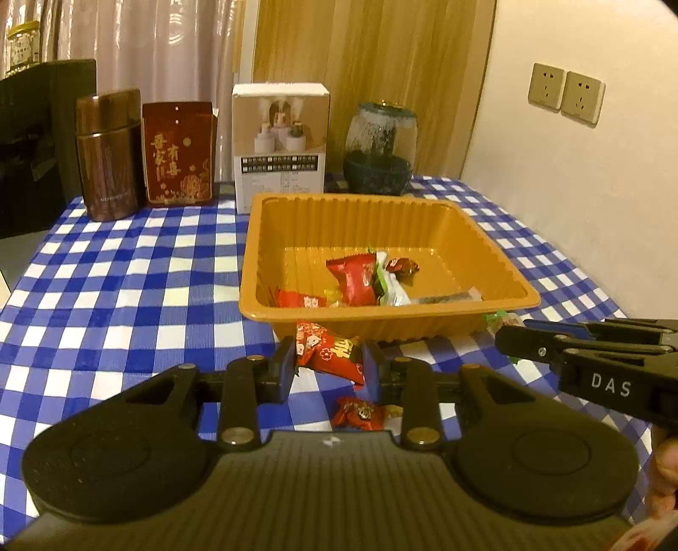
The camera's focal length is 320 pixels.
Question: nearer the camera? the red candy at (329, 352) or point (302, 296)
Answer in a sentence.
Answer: In the depth comparison of the red candy at (329, 352) and point (302, 296), the closer one is the red candy at (329, 352).

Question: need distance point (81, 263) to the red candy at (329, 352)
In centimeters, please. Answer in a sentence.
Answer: The straight-line distance between point (81, 263) and the red candy at (329, 352) is 36.2 centimeters.

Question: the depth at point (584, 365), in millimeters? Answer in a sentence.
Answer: In this image, the depth of point (584, 365) is roughly 96 millimeters.

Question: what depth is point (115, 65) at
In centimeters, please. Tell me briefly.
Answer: Point (115, 65) is at a depth of 88.3 centimeters.

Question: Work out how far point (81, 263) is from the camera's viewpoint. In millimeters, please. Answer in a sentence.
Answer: From the viewpoint of this photo, point (81, 263) is 314 millimeters away.

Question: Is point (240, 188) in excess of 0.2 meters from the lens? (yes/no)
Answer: Yes

